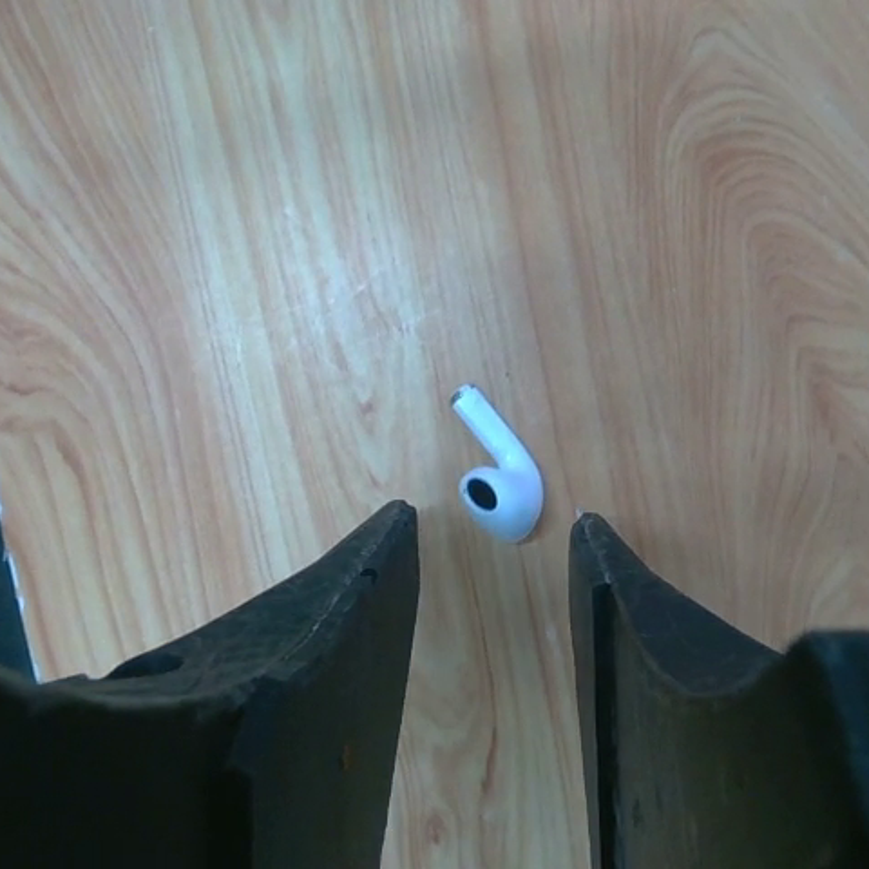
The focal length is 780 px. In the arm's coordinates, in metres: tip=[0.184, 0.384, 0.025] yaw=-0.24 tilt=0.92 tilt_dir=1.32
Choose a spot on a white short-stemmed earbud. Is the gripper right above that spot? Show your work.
White short-stemmed earbud: pixel (500, 489)
Where the gripper would land: (491, 523)
Error right in the image ~ 0.001 m
Error up in the image ~ 0.007 m
Image right, in the arm's axes = (cos(yaw), sin(yaw)) = (cos(-0.24), sin(-0.24)) = (0.971, -0.238)
Image up, in the arm's axes = (-sin(yaw), cos(yaw)) = (0.238, 0.971)
Move = error right * image right + error up * image up = 0.001 * (0.971, -0.238) + 0.007 * (0.238, 0.971) = (0.003, 0.007) m
New position = tip + move = (0.184, 0.384) + (0.003, 0.007) = (0.187, 0.391) m
Length of the move = sqrt(0.003**2 + 0.007**2) = 0.008 m
Lined up (within 0.02 m)? 0.008 < 0.02, so yes
